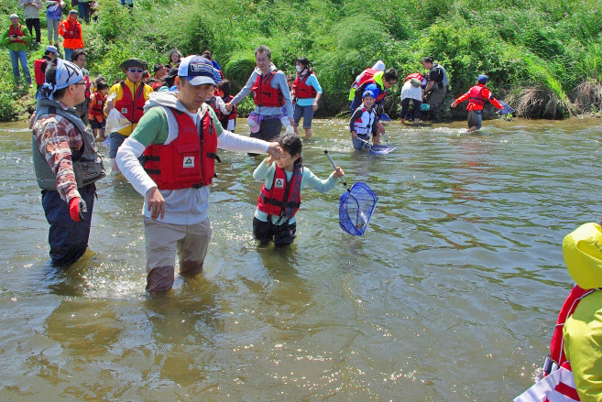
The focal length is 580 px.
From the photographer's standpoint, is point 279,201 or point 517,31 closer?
point 279,201

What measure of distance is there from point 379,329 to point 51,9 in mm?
19338

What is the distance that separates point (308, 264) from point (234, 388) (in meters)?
2.21

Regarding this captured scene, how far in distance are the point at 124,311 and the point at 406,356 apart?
2185 millimetres

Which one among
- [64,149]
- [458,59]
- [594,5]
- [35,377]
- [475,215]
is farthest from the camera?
[594,5]

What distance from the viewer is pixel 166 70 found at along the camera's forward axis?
10.9 metres

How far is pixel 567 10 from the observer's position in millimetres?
21597

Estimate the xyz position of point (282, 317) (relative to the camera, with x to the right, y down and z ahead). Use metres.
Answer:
(-0.14, 0.90, 4.53)

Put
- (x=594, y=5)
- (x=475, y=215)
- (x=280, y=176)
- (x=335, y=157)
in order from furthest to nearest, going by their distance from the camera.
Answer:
(x=594, y=5)
(x=335, y=157)
(x=475, y=215)
(x=280, y=176)

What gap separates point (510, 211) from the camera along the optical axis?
7.41m

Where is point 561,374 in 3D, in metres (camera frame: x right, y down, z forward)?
(0.98, 0.65, 2.20)

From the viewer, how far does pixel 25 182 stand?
9.22 m

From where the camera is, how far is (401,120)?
58.0ft

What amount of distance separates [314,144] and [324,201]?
515 cm

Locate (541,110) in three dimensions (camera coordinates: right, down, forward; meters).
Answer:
(7.50, -2.83, 17.82)

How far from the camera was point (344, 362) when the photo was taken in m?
3.86

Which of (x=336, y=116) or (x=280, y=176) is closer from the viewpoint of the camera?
(x=280, y=176)

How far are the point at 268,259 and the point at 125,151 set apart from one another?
2393 mm

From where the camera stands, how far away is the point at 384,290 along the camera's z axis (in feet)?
16.5

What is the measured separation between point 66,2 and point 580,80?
21.8 m

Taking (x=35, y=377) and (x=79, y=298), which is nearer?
(x=35, y=377)

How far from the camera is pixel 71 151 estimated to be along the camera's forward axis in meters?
4.62

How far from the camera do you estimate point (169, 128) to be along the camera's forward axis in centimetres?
401
